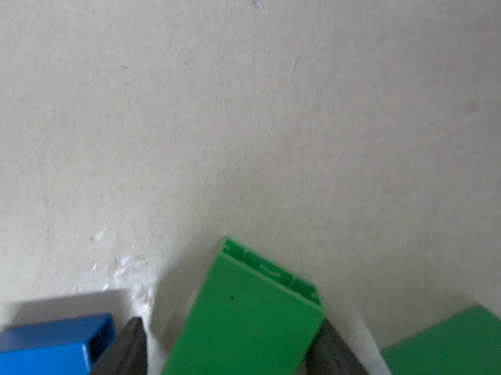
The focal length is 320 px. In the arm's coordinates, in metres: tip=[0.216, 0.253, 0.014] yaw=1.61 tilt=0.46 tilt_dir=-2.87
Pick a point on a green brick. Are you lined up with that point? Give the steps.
Green brick: pixel (244, 359)
Spot straight below the gripper: (228, 341)
Offset right in the picture ≈ 0.005 m
Offset up in the picture ≈ 0.002 m
Picture right, in the arm's axes = (cos(yaw), sin(yaw)) = (cos(1.61), sin(1.61)) = (-0.039, 0.999)
Picture up, in the arm's axes = (-sin(yaw), cos(yaw)) = (-0.999, -0.039)
Move = offset right × picture right + offset up × picture up = 0.005 × (-0.039, 0.999) + 0.002 × (-0.999, -0.039) = (-0.002, 0.005) m
Goal = tip + move = (0.216, 0.253) + (-0.002, 0.005) = (0.214, 0.258) m
Length of the move = √((-0.002)² + 0.005²) = 0.005 m
Lined up (within 0.02 m)? 0.005 < 0.02, so yes
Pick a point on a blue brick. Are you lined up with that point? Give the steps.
Blue brick: pixel (32, 370)
Spot straight below the gripper: (228, 341)
Offset right in the picture ≈ -0.056 m
Offset up in the picture ≈ -0.006 m
Picture right, in the arm's axes = (cos(yaw), sin(yaw)) = (cos(1.61), sin(1.61)) = (-0.039, 0.999)
Picture up, in the arm's axes = (-sin(yaw), cos(yaw)) = (-0.999, -0.039)
Move = offset right × picture right + offset up × picture up = -0.056 × (-0.039, 0.999) + (-0.006) × (-0.999, -0.039) = (0.008, -0.056) m
Goal = tip + move = (0.216, 0.253) + (0.008, -0.056) = (0.224, 0.197) m
Length of the move = √(0.008² + (-0.056)²) = 0.057 m
Lined up (within 0.02 m)? 0.057 ≥ 0.02, so no
